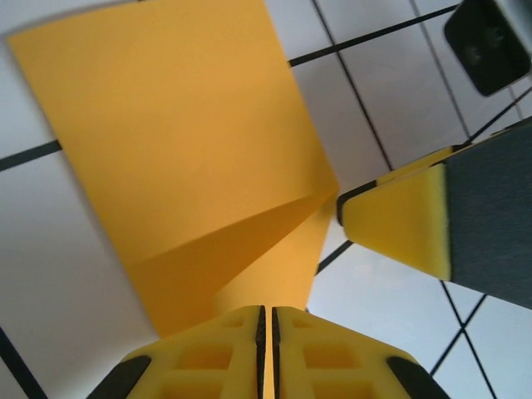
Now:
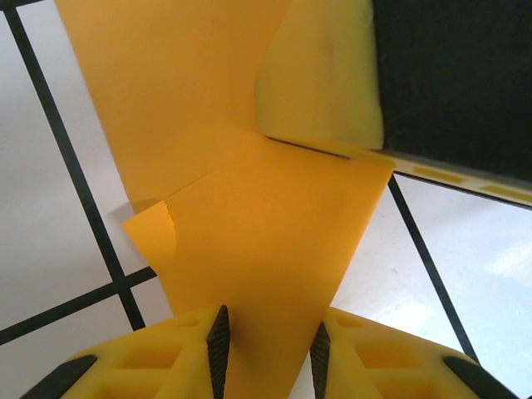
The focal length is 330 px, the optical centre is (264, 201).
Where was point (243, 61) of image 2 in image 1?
[178, 225]
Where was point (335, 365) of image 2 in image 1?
on the gripper
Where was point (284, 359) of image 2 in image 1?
out of view
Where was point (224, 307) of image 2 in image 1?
on the gripper
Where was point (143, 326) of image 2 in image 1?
on the gripper
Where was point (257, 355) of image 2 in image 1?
out of view
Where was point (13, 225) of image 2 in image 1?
out of view
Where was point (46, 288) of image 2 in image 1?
out of view
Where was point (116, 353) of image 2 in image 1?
on the gripper
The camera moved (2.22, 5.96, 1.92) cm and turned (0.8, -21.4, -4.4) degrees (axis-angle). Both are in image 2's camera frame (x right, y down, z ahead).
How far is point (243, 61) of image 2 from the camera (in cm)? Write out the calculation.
Match in image 1: (178, 225)
Lens distortion: small
Corrected for the turn = (178, 225) rotated by (-0.8, 21.4, 4.4) degrees = (301, 227)
Disparity in y = 227 - 61 = 166 px
Pixels from centre = 227 - 201 = 26 px
Depth = (focal length · move down - pixels from centre · move ahead) / disparity = (330 · 5.96 - 26 · 1.92) / 166 = (1966.8 - 49.92) / 166 = 1916.88 / 166 = 11.5 cm
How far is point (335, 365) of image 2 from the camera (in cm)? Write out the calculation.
Match in image 1: it moves with the camera, so can't triangulate
Estimated depth ≈ 6.9 cm
